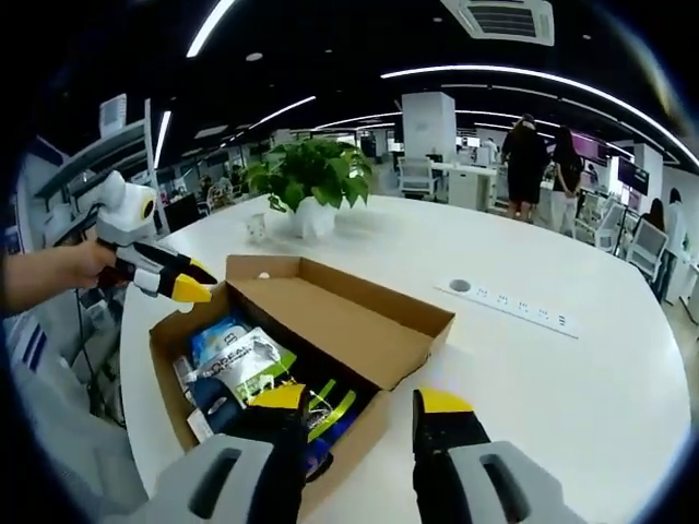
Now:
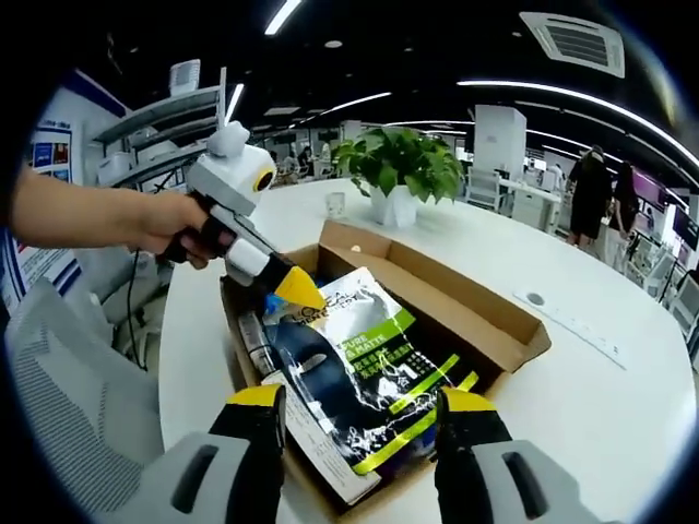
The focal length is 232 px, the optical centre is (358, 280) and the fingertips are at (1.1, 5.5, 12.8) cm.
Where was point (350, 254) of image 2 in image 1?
[257, 284]
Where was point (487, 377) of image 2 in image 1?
[366, 394]
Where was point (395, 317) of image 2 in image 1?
[280, 359]
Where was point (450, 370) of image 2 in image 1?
[328, 394]
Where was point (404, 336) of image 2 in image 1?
[288, 373]
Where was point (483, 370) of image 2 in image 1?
[360, 389]
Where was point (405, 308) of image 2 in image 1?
[289, 348]
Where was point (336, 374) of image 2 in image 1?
[234, 410]
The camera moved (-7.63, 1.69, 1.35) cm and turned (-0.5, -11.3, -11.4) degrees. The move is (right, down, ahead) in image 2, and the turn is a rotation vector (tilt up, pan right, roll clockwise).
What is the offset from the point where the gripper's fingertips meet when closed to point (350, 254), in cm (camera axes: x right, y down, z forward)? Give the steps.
In image 1: (257, 284)
Lens distortion: too large to triangulate
Depth ≈ 33.7 cm
Right of the camera ≈ -1.3 cm
Down from the camera ≈ -3.7 cm
Offset = (right, down, depth) − fingertips = (-1.3, -3.7, 33.7) − (1.1, 5.5, 12.8) = (-2.4, -9.2, 20.9) cm
Would closing now pinch that exact spot? no
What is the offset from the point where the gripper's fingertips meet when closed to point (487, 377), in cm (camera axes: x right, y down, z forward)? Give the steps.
In image 1: (366, 394)
Lens distortion: too large to triangulate
Depth ≈ 14.9 cm
Right of the camera ≈ 10.0 cm
Down from the camera ≈ 7.5 cm
Offset = (right, down, depth) − fingertips = (10.0, 7.5, 14.9) − (1.1, 5.5, 12.8) = (8.9, 2.0, 2.1) cm
Would closing now pinch that exact spot? no
